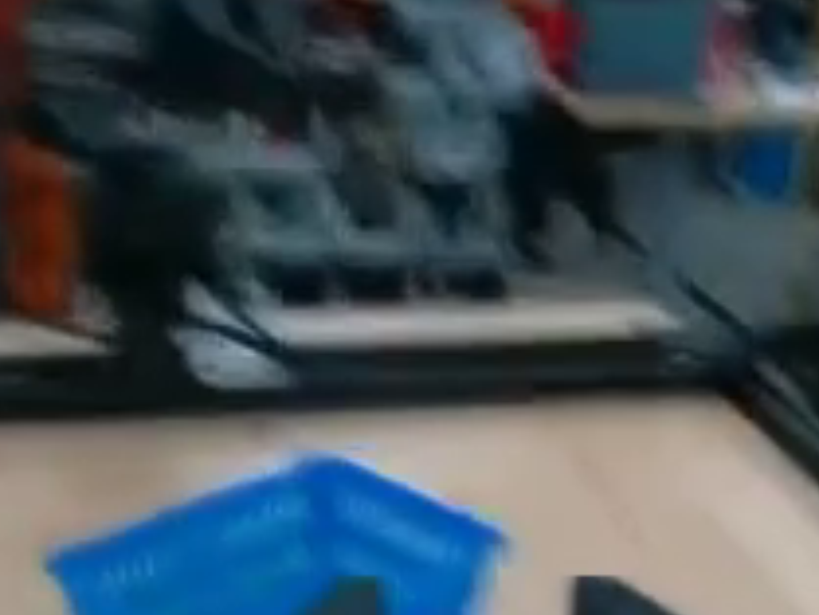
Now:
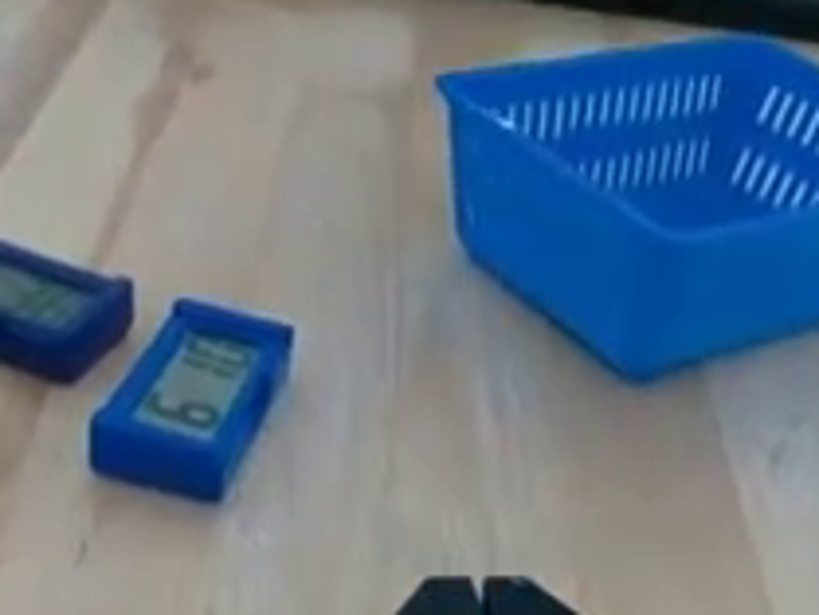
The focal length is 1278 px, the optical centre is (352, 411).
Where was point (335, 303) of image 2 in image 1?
out of view
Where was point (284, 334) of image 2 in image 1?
out of view
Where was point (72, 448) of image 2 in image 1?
out of view
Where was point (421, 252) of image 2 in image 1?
out of view
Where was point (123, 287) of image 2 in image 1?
out of view
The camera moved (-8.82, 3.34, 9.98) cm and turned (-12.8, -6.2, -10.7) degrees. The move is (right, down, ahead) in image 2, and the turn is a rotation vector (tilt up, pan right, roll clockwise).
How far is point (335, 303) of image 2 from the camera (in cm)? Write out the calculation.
Match in image 1: out of view, so can't triangulate
Depth by eye ≈ 39.1 cm
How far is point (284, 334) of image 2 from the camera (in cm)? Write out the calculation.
Match in image 1: out of view, so can't triangulate
Depth by eye ≈ 34.7 cm
